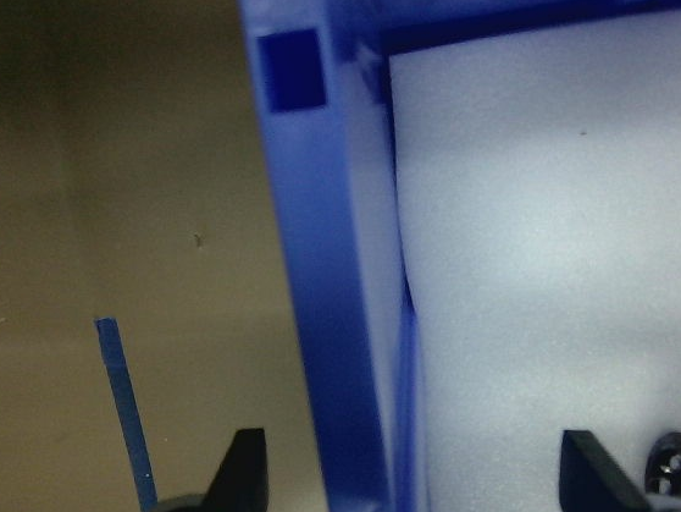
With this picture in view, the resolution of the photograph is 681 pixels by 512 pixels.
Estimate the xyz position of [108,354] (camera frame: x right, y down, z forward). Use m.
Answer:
(-0.101, 0.043, 0.248)

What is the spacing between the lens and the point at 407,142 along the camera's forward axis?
0.208 m

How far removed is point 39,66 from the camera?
0.221 m

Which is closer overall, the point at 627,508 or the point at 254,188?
the point at 627,508

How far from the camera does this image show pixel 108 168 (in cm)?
22.8

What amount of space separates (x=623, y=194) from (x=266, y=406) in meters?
0.165

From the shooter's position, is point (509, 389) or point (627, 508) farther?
point (509, 389)

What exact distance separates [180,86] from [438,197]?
10.6 centimetres

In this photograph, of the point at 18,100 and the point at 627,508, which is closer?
the point at 627,508

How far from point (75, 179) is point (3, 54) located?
0.172 ft

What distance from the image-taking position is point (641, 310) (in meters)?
0.207

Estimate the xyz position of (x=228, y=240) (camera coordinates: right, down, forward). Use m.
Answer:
(-0.045, -0.006, 0.228)

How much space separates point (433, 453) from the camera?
23.6 centimetres

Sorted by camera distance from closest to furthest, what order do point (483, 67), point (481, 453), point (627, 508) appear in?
1. point (627, 508)
2. point (483, 67)
3. point (481, 453)

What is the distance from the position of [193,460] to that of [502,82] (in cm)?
20.6

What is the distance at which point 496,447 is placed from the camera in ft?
0.757

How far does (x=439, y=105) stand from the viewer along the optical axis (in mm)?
204

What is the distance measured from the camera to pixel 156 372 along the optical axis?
0.248 meters

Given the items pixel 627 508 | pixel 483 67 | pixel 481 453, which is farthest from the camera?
pixel 481 453

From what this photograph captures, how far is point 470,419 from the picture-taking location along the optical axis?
22.8cm

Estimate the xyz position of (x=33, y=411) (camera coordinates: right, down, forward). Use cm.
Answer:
(-14.0, 7.1, 26.0)

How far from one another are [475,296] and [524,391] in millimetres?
45

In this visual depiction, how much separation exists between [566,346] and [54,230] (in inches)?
8.31
